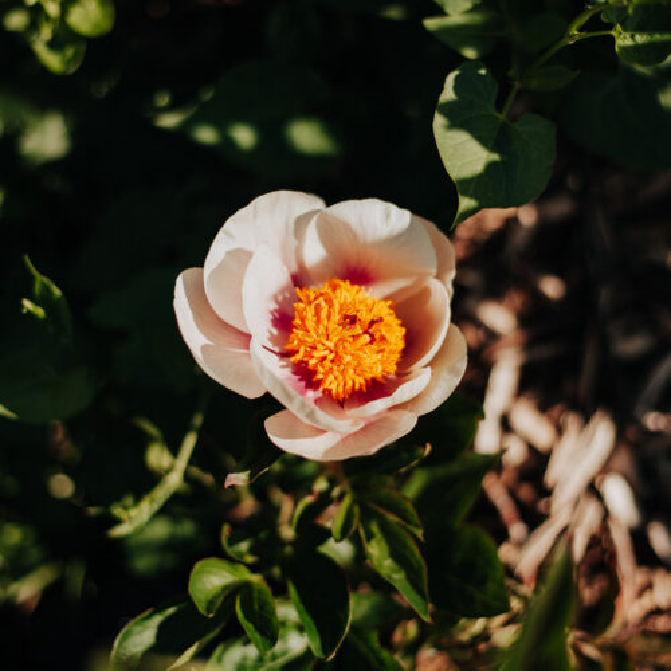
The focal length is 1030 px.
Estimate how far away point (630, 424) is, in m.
0.518
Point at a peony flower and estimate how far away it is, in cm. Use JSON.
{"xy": [328, 320], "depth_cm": 37.5}
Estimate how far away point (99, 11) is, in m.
0.422
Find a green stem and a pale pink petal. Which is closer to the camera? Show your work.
Green stem: at (167, 479), depth ≈ 40.9 cm
Pale pink petal: at (336, 442), depth ≈ 35.3 cm
Comparison: 35.3 < 40.9
Answer: pale pink petal
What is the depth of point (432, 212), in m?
0.445
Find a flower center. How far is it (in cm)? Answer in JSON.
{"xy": [345, 337], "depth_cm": 37.2}
